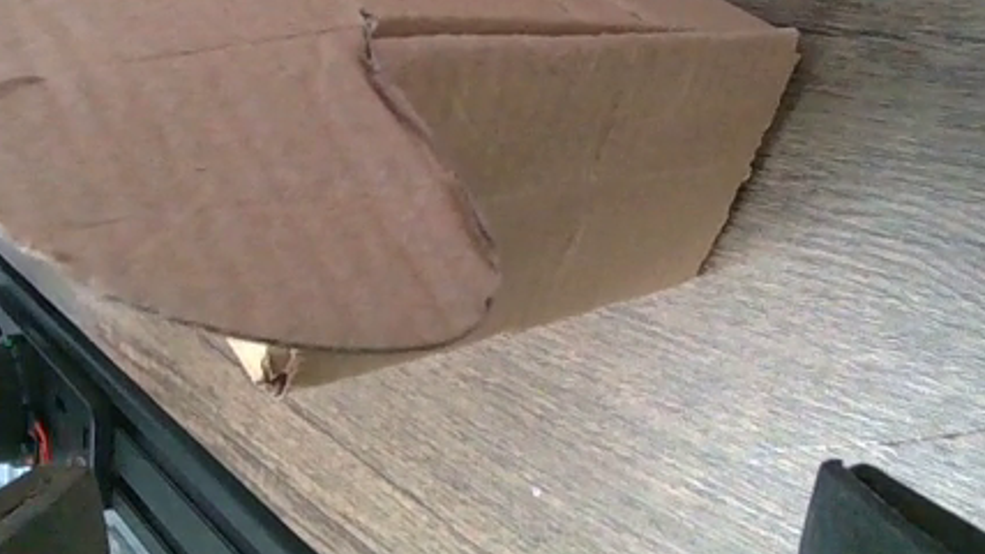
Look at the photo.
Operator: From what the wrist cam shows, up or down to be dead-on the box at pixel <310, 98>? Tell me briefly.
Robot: Needs to go up.
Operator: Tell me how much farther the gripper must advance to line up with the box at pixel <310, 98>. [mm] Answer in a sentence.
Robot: That'd be 15mm.
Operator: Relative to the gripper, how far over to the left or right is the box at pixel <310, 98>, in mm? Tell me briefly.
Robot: 15mm left.
